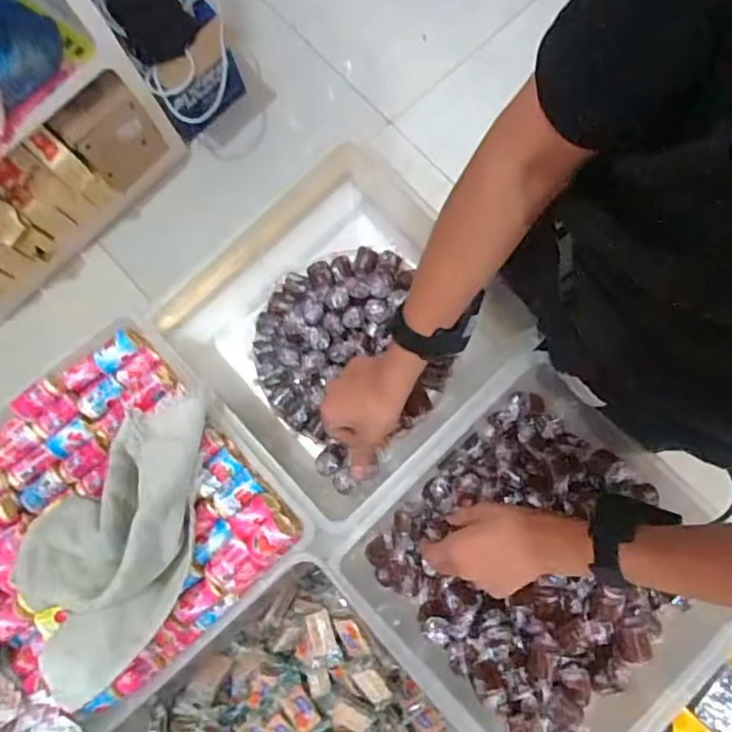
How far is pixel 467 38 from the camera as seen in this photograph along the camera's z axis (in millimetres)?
1376

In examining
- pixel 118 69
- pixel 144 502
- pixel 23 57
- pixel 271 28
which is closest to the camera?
pixel 144 502

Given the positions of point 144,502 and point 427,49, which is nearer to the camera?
point 144,502

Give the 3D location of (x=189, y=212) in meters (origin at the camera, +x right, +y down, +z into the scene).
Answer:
(-0.436, -0.381, 1.418)

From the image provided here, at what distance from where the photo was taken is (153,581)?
481 millimetres

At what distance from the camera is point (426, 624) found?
57.6cm

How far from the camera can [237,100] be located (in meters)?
1.330

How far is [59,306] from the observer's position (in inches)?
52.31

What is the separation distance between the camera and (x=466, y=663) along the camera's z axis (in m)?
0.548

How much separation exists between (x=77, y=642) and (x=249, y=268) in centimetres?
41.3

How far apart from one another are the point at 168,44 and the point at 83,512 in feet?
3.455

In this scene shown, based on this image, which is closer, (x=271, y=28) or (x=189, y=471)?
(x=189, y=471)

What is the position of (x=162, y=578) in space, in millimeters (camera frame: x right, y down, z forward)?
(-174, 181, 490)

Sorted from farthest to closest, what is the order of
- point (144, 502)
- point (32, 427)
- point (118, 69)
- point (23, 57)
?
1. point (118, 69)
2. point (23, 57)
3. point (32, 427)
4. point (144, 502)

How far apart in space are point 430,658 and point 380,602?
2.83 inches

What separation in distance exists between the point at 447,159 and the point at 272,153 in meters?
0.460

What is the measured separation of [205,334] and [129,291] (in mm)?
856

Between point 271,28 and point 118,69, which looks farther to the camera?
point 271,28

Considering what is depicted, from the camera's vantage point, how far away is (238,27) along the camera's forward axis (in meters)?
1.229

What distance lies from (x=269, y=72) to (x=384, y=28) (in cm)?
29.8

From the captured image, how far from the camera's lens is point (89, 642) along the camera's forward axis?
44.7 centimetres

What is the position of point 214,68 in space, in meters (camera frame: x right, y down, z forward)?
(-0.329, -0.651, 1.247)

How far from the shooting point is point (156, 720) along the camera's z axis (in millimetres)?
561
